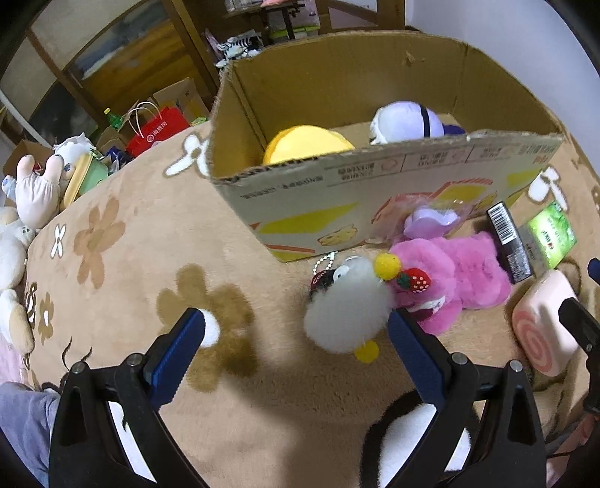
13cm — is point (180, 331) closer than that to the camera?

yes

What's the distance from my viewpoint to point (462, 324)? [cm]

13.9

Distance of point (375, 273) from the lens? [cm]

12.6

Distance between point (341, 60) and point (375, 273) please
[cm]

18.1

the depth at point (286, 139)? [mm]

167

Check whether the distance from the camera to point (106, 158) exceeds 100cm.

no

